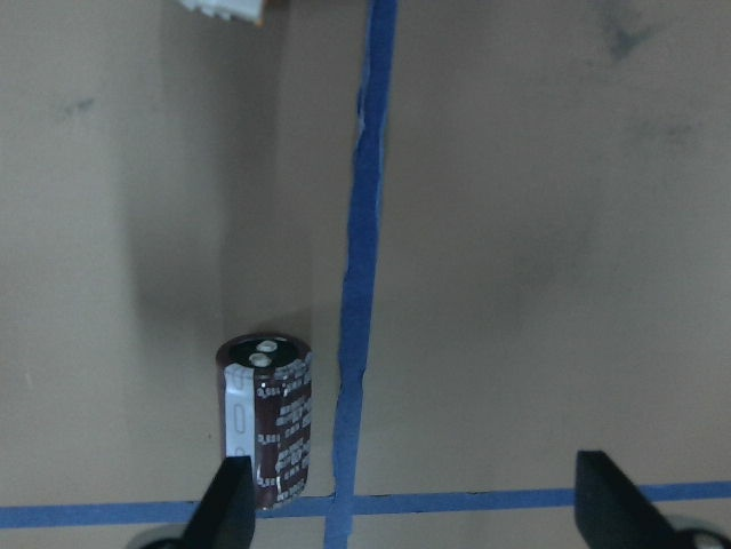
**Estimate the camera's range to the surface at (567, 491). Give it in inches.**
It's about 9.0 in away.

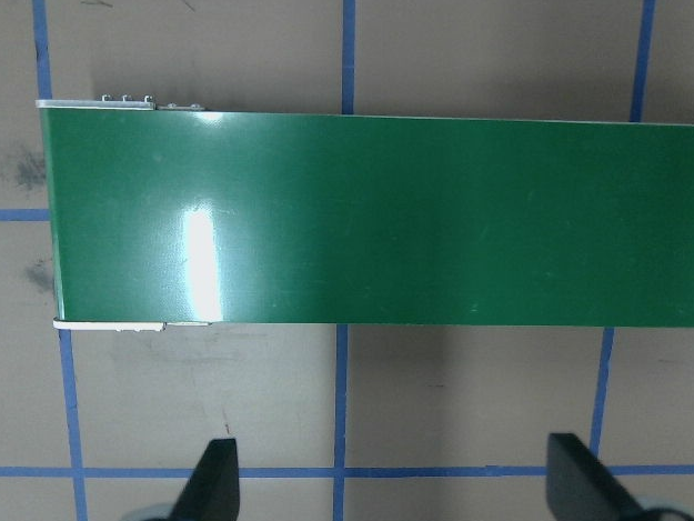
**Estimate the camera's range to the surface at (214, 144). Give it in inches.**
It's about 14.2 in away.

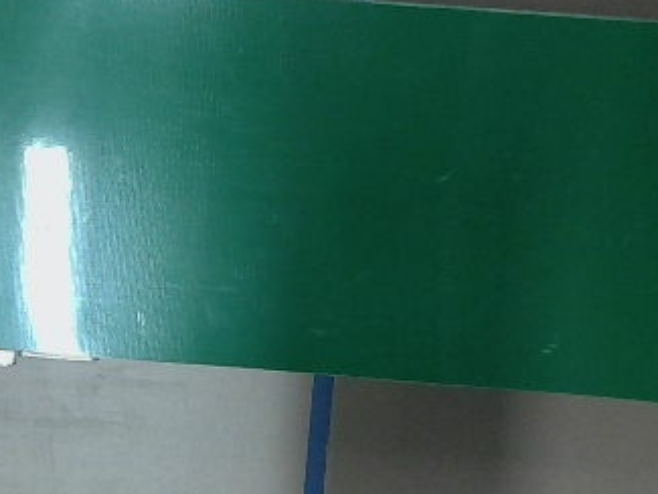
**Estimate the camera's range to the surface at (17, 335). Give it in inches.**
It's about 14.9 in away.

